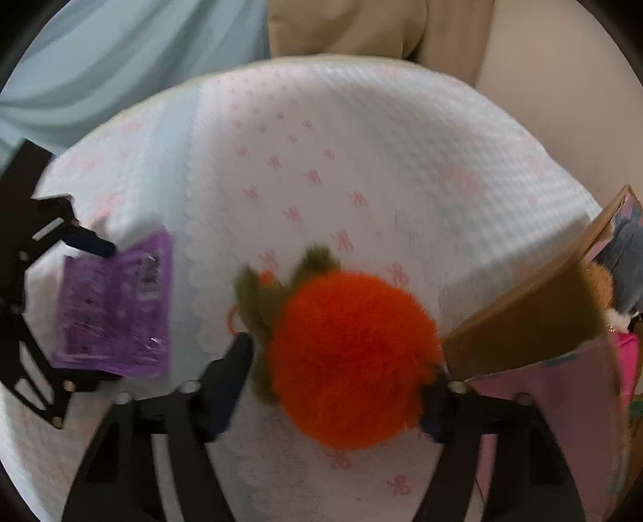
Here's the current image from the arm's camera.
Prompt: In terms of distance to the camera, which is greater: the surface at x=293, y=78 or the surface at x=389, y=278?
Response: The surface at x=293, y=78 is further away.

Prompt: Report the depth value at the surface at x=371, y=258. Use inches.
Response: The surface at x=371, y=258 sits about 6 inches away.

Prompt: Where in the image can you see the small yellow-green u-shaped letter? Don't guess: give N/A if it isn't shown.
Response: N/A

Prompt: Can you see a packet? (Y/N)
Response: Y

